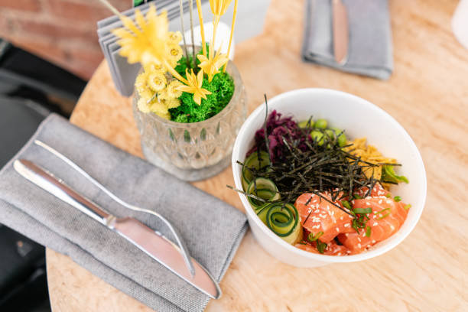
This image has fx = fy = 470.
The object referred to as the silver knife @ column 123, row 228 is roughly 209 millimetres long.
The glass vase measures 98 millimetres across.
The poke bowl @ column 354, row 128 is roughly 169 millimetres across.
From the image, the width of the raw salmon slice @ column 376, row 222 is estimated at 40 millimetres.
